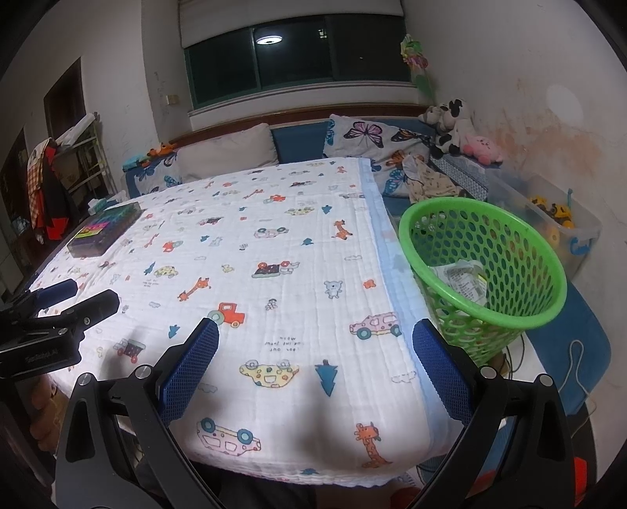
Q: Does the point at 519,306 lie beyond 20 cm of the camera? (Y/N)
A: Y
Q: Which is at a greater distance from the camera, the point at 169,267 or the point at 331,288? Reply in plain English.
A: Comparing the point at 331,288 and the point at 169,267, the more distant object is the point at 169,267.
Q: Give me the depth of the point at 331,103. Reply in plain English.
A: In this image, the depth of the point at 331,103 is roughly 176.5 cm.
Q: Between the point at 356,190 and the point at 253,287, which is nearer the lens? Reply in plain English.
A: Between the point at 253,287 and the point at 356,190, the one more in the foreground is the point at 253,287.
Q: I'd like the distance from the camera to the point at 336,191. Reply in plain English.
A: The point at 336,191 lies at roughly 46.5 cm from the camera.
